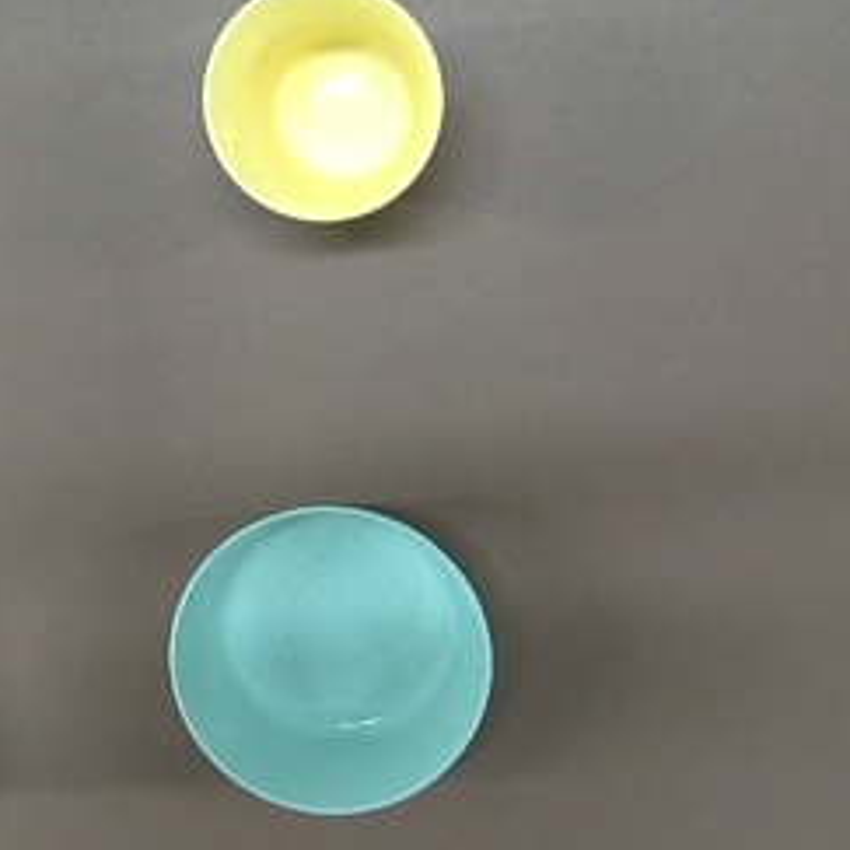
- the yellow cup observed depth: 20 inches.
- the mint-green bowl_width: 5 inches.
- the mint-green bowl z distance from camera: 22 inches.
